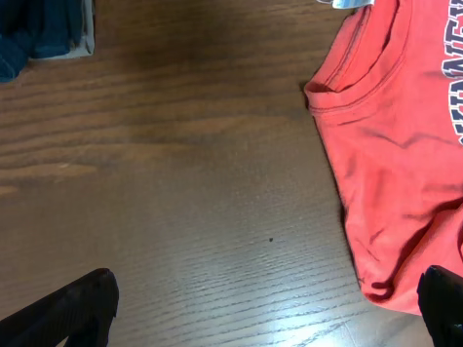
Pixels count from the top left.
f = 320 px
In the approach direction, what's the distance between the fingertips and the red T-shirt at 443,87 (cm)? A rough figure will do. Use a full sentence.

The fingertips would draw even with the red T-shirt at 443,87 after a forward move of 22 cm.

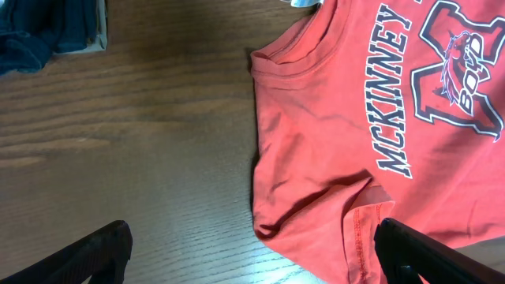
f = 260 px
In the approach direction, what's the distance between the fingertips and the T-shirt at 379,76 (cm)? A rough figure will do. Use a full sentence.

The fingertips would draw even with the T-shirt at 379,76 after a forward move of 22 cm.

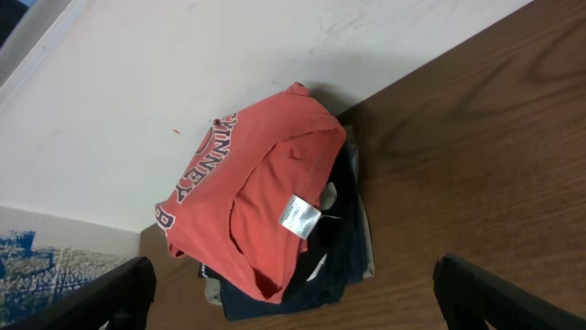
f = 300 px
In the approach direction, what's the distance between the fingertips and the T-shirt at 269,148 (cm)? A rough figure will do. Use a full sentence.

The fingertips would draw even with the T-shirt at 269,148 after a forward move of 23 cm.

